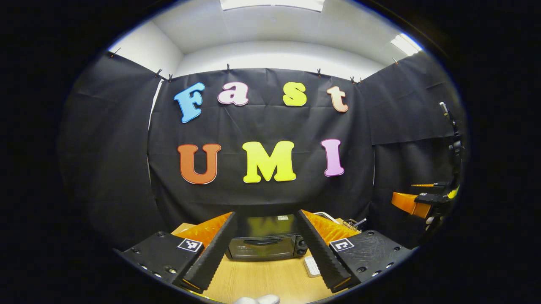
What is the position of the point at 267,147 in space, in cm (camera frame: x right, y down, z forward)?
(-0.9, -5.9, 85.8)

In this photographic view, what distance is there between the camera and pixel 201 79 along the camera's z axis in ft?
2.696

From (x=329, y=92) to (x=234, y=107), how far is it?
75.0 cm

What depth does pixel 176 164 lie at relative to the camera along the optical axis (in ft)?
2.440

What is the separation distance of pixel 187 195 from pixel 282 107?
3.086 feet

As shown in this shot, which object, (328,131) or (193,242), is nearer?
(193,242)

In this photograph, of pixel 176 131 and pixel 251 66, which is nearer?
pixel 176 131

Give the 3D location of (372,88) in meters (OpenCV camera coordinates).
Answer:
(0.890, -0.654, 0.759)

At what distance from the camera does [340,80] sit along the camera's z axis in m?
0.921

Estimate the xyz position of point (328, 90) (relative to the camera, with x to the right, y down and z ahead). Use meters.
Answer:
(0.484, -0.599, 0.905)

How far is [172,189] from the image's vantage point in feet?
2.347

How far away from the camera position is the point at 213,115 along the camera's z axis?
0.816 m

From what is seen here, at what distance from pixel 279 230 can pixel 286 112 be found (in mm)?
806

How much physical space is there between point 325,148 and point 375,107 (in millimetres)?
620

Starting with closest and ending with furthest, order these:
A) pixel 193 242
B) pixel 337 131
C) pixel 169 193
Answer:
pixel 193 242 < pixel 169 193 < pixel 337 131

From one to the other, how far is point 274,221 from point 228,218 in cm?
48.1

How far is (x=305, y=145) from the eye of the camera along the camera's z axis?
888mm

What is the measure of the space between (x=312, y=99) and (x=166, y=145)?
115.1 cm

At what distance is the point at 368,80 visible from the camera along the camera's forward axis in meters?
0.772

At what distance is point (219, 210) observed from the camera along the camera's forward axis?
754mm

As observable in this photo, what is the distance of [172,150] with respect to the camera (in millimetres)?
745

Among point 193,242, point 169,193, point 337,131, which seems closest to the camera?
point 193,242
